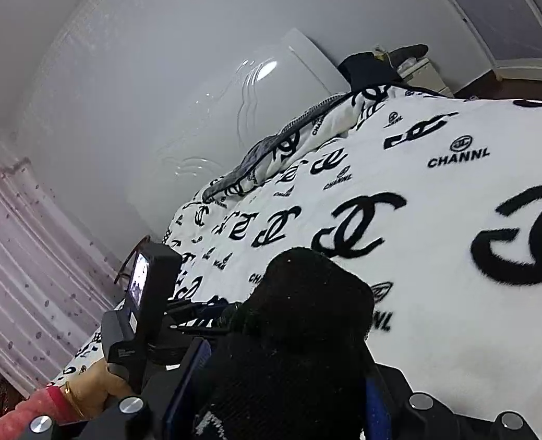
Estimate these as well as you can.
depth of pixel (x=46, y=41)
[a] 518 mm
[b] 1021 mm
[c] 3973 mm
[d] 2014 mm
[d] 2014 mm
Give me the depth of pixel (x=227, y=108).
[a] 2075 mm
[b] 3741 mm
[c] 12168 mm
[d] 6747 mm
[a] 2075 mm
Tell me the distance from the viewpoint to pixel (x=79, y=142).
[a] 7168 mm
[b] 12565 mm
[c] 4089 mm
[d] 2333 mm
[d] 2333 mm
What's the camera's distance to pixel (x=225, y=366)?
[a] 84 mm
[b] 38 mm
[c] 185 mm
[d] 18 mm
[a] 84 mm
